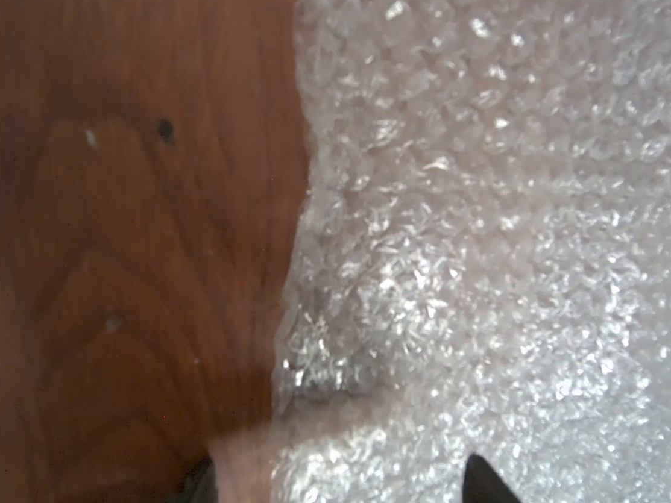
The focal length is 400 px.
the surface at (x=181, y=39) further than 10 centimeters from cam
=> No
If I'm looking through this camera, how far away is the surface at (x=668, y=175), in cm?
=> That's 12.1 centimeters.
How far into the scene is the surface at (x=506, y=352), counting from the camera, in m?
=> Looks like 0.120 meters.
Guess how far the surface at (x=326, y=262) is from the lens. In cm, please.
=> It's about 9.0 centimeters away.
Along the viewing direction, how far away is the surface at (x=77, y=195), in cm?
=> Close to 6.9 centimeters.
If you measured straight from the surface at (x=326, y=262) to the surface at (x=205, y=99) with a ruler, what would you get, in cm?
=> Best guess: 3.9 centimeters.
